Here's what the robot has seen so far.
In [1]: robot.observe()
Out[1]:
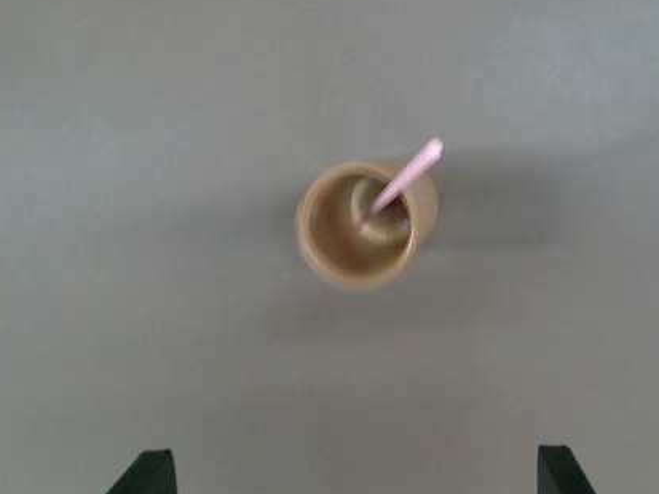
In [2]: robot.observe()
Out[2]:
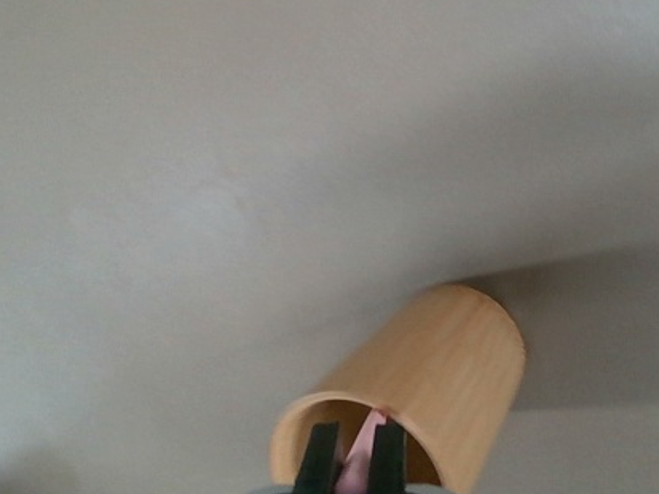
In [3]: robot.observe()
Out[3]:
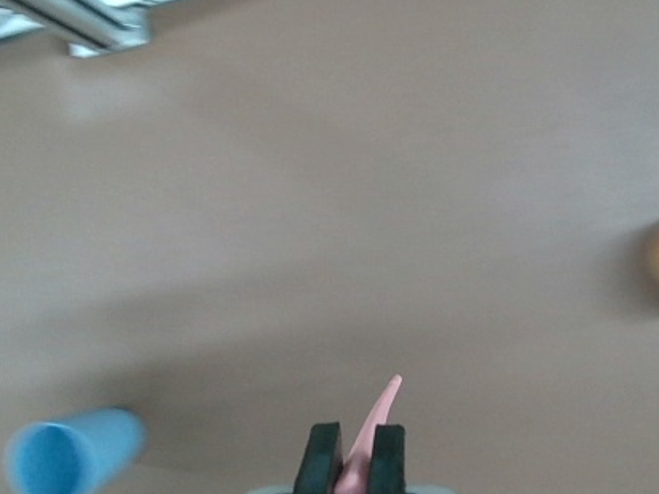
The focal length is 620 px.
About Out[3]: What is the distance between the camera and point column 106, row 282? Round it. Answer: 69 centimetres
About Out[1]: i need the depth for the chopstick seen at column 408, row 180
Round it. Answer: 40 centimetres
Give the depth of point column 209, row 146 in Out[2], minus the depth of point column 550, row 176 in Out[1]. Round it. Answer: -9 centimetres
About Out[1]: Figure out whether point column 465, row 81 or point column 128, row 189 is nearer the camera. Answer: point column 465, row 81
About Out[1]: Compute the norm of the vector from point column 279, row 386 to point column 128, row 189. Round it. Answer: 23 centimetres
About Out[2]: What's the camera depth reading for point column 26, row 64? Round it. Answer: 45 centimetres
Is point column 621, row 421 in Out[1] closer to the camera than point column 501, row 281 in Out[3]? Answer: yes
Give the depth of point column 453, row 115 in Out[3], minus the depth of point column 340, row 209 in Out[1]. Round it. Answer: 11 centimetres
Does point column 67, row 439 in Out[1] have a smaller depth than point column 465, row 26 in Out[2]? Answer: no
